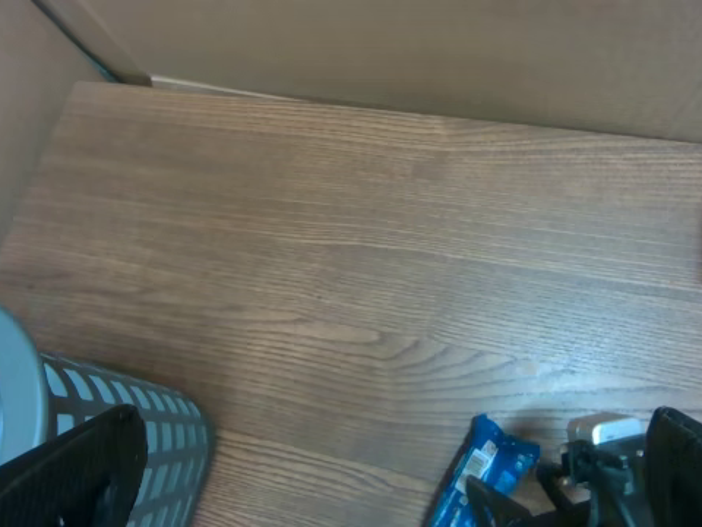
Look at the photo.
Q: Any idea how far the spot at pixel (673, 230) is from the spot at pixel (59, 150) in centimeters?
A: 72.8
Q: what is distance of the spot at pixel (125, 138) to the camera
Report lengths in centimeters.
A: 62.1
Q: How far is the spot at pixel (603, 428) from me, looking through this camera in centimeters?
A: 28.1
